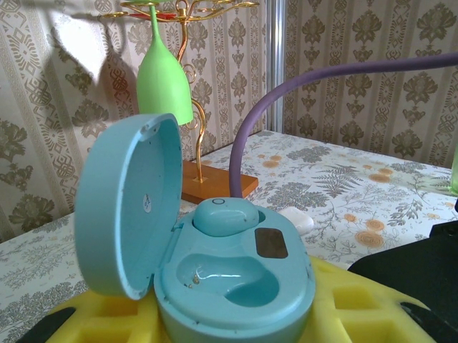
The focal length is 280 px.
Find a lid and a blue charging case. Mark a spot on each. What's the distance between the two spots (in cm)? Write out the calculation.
Lid: at (129, 189), depth ~ 7.3 cm
Blue charging case: at (227, 271), depth ~ 7.0 cm
Offset in the image plane ~ 3.3 cm
Depth offset = 7.3 - 7.0 = 0.3 cm
Total distance = sqrt(offset in the image plane**2 + depth offset**2) = sqrt(3.3**2 + 0.3**2) = 3.3 cm
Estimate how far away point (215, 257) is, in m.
0.072
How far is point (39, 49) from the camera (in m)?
0.440
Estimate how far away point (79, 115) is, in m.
0.509
